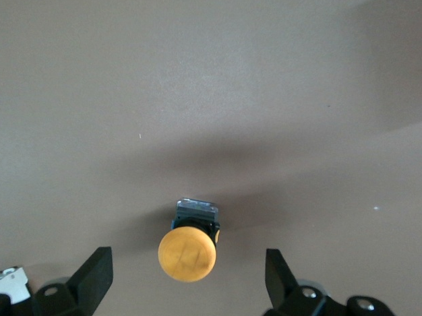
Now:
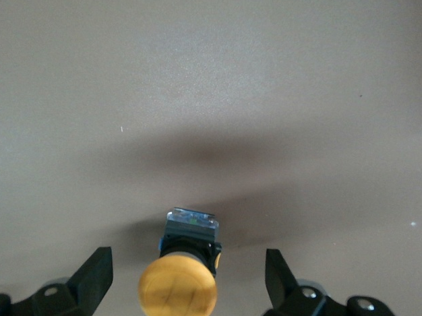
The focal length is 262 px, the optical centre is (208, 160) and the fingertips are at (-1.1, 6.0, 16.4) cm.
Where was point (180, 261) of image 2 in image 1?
[188, 231]
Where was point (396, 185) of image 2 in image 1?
[361, 177]
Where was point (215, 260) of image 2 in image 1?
[215, 235]
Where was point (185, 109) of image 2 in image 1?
[190, 119]
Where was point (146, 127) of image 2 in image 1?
[159, 134]
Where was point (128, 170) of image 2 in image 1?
[145, 168]
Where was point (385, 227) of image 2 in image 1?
[354, 211]
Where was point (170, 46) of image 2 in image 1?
[177, 70]
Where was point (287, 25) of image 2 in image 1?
[268, 53]
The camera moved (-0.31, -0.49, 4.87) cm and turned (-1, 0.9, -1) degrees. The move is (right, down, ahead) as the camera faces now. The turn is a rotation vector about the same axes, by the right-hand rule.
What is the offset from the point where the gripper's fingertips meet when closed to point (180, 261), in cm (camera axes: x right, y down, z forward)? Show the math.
In image 1: (188, 231)
Lens distortion: small
With the camera's turn undone = (188, 231) rotated by (1, -0.9, 1) degrees = (183, 226)
Shift in y = 226 - 261 = -35 px
Pixels from centre = 226 - 160 = 66 px
Depth = (focal length * move down - pixels from centre * move ahead) / shift = (262 * (-0.49) - 66 * 4.87) / (-35) = (-128.38 - 321.42) / (-35) = -449.8 / (-35) = 12.9 cm
Right of the camera = (x - centre x) * depth / focal length = (180 - 208) * 12.9 / 262 = -1.4 cm
Down from the camera = (y - centre y) * depth / focal length = (261 - 160) * 12.9 / 262 = 5.0 cm
From the fingertips = (right, down, depth) - fingertips = (-1.4, 5.0, 12.9) - (-1.1, 6.0, 16.4) = (-0.3, -1.0, -3.5) cm
Between the fingers? maybe
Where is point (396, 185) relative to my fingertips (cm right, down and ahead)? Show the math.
In image 1: (361, 177)
Lens distortion: small
With the camera's turn undone = (361, 177) rotated by (1, -0.9, 1) degrees = (355, 175)
Shift in x = 355 - 396 = -41 px
Pixels from centre = 355 - 208 = 147 px
Depth = (focal length * move right - pixels from centre * move ahead) / shift = (262 * (-0.31) - 147 * 4.87) / (-41) = (-81.22 - 715.89) / (-41) = -797.11 / (-41) = 19.4 cm
Right of the camera ≈ 14.1 cm
Down from the camera ≈ 1.9 cm
From the fingertips = (right, down, depth) - fingertips = (14.1, 1.9, 19.4) - (-1.1, 6.0, 16.4) = (15.2, -4.1, 3.0) cm
Between the fingers? no
